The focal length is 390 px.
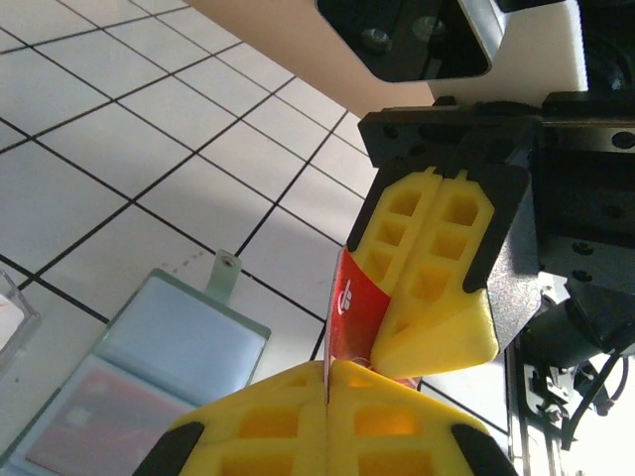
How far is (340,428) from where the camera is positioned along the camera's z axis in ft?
0.21

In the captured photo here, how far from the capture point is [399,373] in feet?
0.40

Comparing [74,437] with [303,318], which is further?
[303,318]

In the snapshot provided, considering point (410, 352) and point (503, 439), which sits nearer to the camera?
point (410, 352)

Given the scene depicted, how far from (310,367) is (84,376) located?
20.4cm

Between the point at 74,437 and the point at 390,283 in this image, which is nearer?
the point at 390,283

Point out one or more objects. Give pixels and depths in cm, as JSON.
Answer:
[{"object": "pinkish card", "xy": [84, 427], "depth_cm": 21.5}, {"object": "white tiled bench", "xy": [120, 149], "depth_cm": 36.9}, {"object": "red card", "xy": [356, 310], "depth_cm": 10.6}, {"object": "card holder", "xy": [190, 332], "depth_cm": 26.8}]

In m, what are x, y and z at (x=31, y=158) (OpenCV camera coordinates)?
(-0.235, -0.068, 0.320)

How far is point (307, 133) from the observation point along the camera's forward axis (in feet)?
1.75

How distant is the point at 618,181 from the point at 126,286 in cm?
29.3

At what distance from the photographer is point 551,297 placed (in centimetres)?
52.6

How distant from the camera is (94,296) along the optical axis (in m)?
0.27

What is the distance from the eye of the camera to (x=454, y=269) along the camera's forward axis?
0.365 feet

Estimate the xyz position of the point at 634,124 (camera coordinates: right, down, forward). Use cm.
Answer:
(9.0, -3.3, 10.9)

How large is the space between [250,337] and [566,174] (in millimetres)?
226

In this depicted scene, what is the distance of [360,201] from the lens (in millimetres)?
490

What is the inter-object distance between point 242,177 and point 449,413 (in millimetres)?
380

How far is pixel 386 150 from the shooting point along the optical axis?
0.536ft
